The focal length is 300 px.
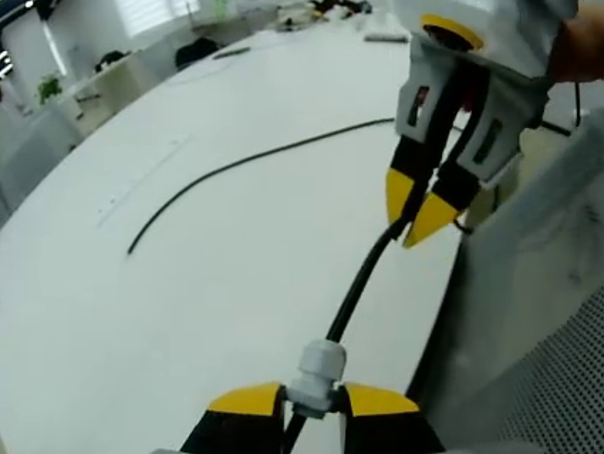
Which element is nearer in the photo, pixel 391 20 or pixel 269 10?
pixel 391 20

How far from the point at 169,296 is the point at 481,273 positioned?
1.191 feet

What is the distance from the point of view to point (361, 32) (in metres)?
1.096

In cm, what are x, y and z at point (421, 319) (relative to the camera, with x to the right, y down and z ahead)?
(12.0, 9.2, 27.7)

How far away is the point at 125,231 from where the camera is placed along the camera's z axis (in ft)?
1.478

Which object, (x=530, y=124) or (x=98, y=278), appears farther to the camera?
(x=98, y=278)

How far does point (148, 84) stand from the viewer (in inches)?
98.96

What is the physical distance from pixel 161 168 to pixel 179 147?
7.3 centimetres

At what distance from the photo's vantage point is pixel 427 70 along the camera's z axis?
147 mm

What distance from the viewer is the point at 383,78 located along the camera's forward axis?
0.683 m

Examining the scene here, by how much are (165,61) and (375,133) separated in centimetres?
139.8

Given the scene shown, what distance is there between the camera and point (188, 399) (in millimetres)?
257

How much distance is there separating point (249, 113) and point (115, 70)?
2.863 meters

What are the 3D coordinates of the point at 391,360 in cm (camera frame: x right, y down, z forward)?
(8.4, 12.5, 25.5)

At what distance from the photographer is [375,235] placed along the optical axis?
35.7 centimetres

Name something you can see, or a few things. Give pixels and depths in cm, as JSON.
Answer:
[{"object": "white gland", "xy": [317, 367], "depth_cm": 11.0}]

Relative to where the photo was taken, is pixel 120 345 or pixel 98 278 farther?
pixel 98 278

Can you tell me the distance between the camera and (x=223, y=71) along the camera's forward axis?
95.5cm
